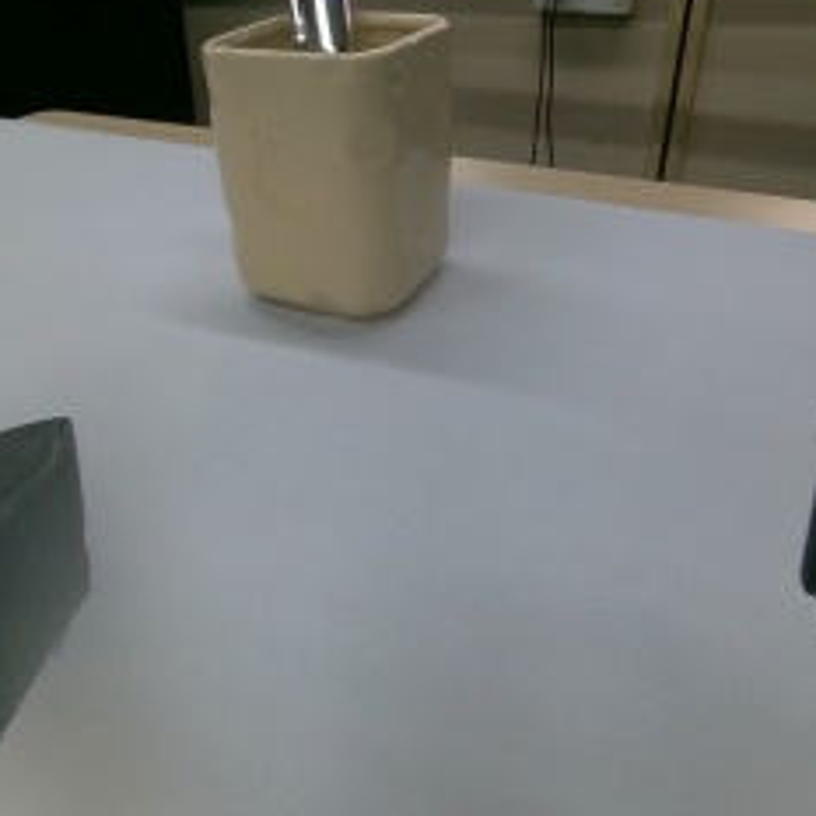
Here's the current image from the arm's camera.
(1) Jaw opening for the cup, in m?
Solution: 0.098
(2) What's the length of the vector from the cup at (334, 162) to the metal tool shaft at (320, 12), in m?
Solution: 0.082
